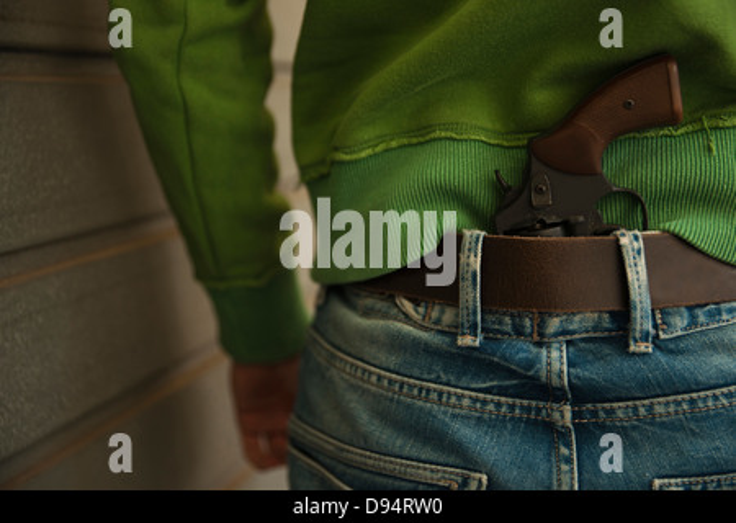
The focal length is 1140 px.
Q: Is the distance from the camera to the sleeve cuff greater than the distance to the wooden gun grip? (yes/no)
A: Yes.
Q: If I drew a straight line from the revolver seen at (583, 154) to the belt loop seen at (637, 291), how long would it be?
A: 3.3 inches.
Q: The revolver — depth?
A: 24.7 inches.
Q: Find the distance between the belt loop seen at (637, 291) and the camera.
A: 23.6 inches.
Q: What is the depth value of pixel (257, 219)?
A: 31.5 inches.
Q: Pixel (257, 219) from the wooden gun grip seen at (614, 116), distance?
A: 11.1 inches.
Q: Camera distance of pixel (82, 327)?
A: 33.1 inches.
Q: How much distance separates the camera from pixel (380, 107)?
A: 26.1 inches.
